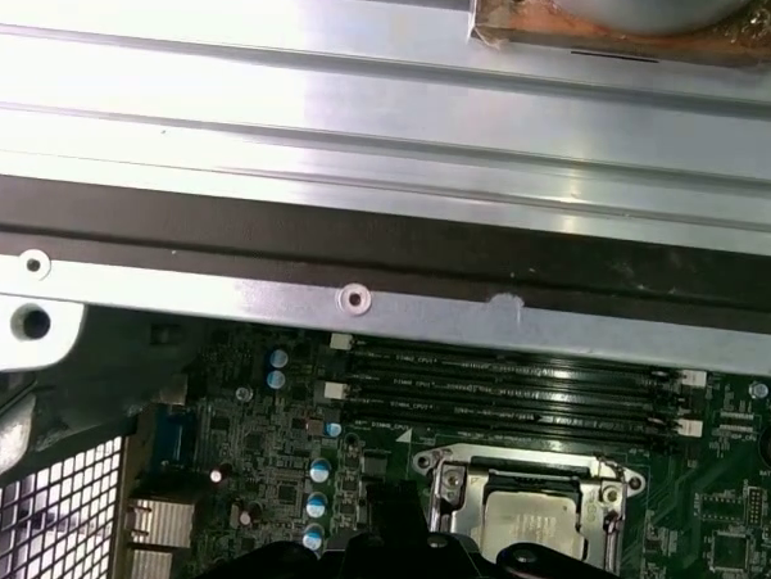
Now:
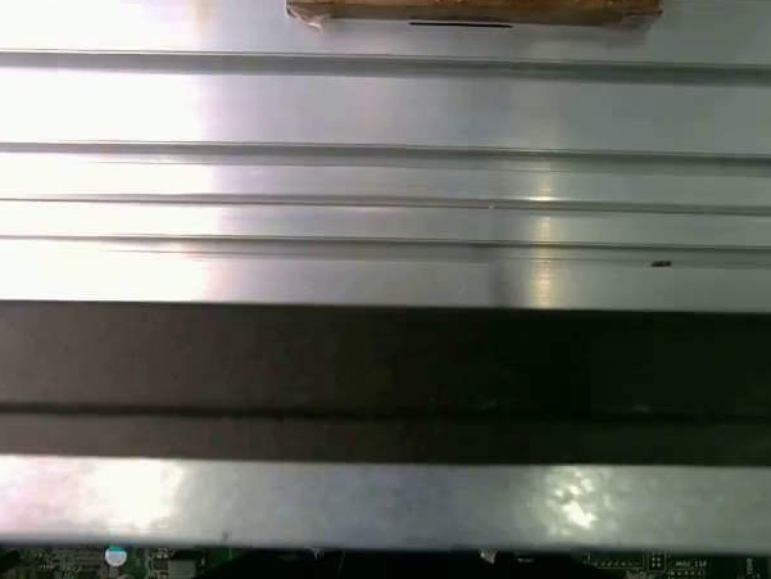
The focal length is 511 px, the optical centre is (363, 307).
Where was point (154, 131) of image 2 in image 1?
[346, 125]
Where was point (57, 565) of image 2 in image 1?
[261, 479]
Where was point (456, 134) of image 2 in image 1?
[602, 150]
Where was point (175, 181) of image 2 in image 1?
[359, 169]
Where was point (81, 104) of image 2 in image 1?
[286, 96]
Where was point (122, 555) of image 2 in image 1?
[324, 473]
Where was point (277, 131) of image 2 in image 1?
[451, 134]
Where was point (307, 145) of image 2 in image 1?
[475, 149]
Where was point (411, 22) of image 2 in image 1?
[572, 51]
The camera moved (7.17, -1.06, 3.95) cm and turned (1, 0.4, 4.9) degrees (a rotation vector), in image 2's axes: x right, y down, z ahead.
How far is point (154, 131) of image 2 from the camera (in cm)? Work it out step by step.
Match in image 1: (346, 125)
Lens distortion: small
Corrected for the turn = (346, 125) rotated by (-1, -0.4, -4.9) degrees = (328, 137)
Parallax in x = 328 - 154 = 174 px
Pixels from centre = 328 - 363 = -35 px
Depth = (focal length · move right - pixels from centre · move ahead) / parallax = (511 · 7.17 - (-35) · 3.95) / 174 = (3663.87 - (-138.25)) / 174 = 3802.12 / 174 = 21.9 cm
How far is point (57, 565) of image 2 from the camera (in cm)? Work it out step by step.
Match in image 1: (261, 479)
Lens distortion: small
Corrected for the turn = (261, 479) rotated by (-1, -0.4, -4.9) degrees = (272, 498)
Parallax in x = 272 - 57 = 215 px
Pixels from centre = 272 - 363 = -91 px
Depth = (focal length · move right - pixels from centre · move ahead) / parallax = (511 · 7.17 - (-91) · 3.95) / 215 = (3663.87 - (-359.45)) / 215 = 4023.32 / 215 = 18.7 cm
